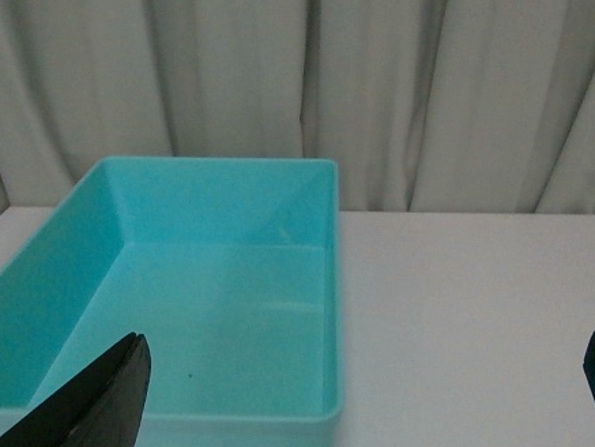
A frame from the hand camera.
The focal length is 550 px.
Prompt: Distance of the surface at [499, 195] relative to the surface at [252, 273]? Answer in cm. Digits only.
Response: 30.6

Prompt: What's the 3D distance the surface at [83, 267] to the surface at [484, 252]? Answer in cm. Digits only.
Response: 41.0

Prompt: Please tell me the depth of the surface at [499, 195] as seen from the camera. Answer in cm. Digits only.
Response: 63.5

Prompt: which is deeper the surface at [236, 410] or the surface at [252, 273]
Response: surface at [252, 273]

